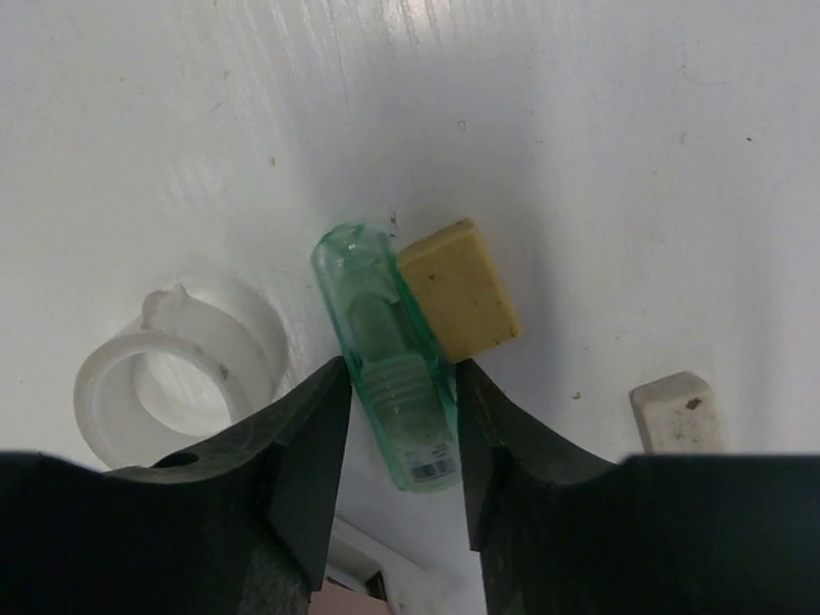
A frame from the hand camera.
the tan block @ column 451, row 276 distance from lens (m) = 0.126
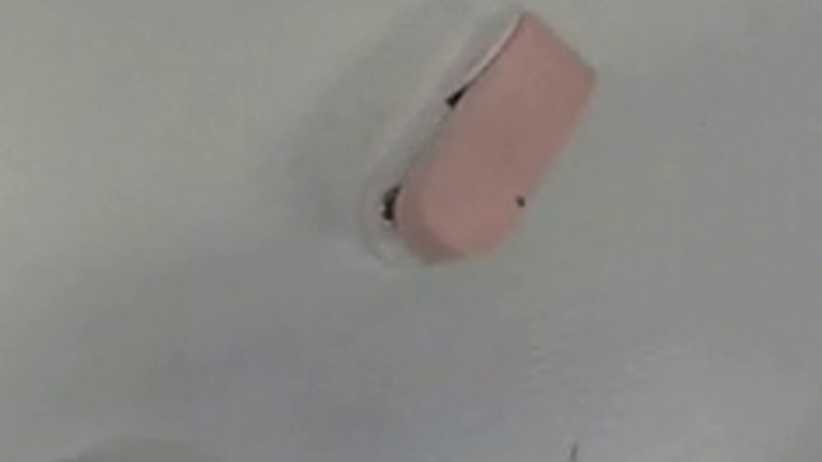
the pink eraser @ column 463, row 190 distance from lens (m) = 0.298
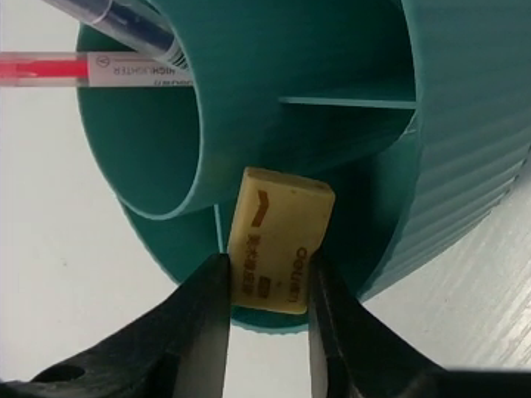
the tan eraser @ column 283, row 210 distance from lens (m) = 0.140
